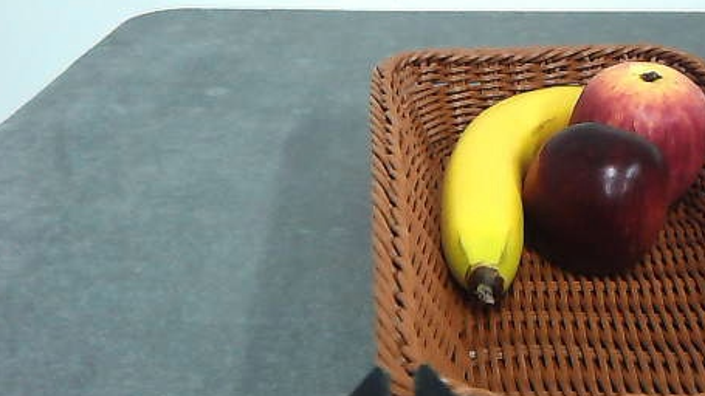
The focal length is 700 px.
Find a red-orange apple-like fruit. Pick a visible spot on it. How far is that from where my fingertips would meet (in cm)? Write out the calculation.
Where the fingertips would meet: pixel (407, 386), depth ≈ 12.3 cm
Red-orange apple-like fruit: pixel (643, 98), depth ≈ 33.6 cm
Forward = object depth − fingertip depth = 33.6 − 12.3 = 21.3 cm
Right of the fingertips ≈ 11.4 cm
Down from the fingertips ≈ -8.7 cm
Total distance = √(forward² + right² + down²) = √(21.3² + 11.4² + (-8.7)²) = 25.7 cm
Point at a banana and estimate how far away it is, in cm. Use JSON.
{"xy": [502, 139], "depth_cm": 35.5}
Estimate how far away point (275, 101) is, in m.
0.525
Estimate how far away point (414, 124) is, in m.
0.405
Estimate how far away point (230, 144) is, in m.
0.462
